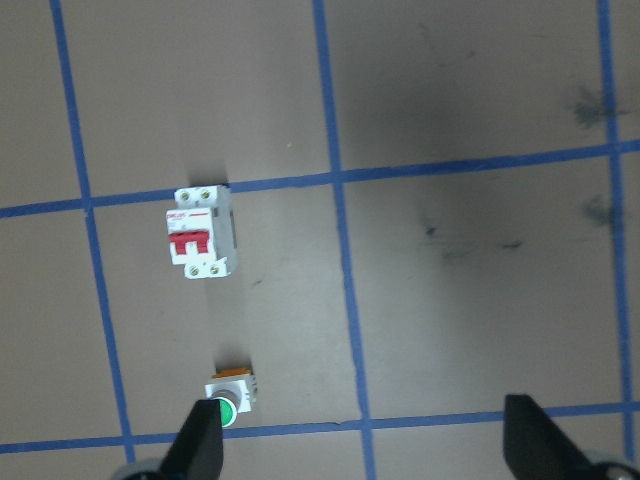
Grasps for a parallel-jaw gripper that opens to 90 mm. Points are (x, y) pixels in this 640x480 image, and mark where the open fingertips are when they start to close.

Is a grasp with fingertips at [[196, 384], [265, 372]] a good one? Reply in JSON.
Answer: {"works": true}

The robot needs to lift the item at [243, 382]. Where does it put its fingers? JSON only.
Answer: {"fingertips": [[234, 358], [240, 422]]}

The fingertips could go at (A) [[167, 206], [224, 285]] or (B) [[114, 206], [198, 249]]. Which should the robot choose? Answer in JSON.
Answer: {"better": "A", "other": "finger_hits_object"}

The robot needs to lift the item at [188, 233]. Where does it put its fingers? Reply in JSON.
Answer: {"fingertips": [[165, 231], [242, 237]]}

